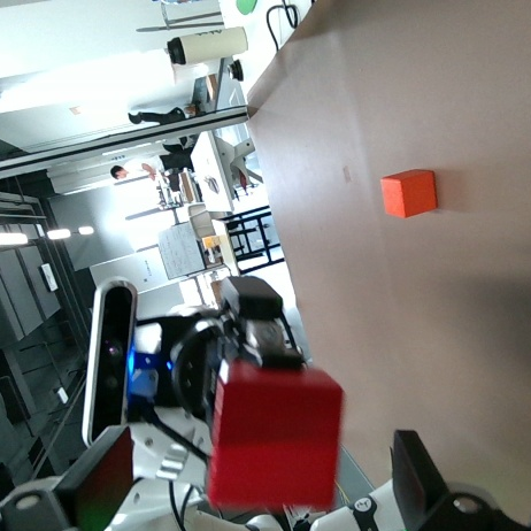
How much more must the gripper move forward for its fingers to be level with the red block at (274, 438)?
I'd say 4.9 cm.
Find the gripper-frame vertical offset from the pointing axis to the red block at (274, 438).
Go 2.4 cm down.
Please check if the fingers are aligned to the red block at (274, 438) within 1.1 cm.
no
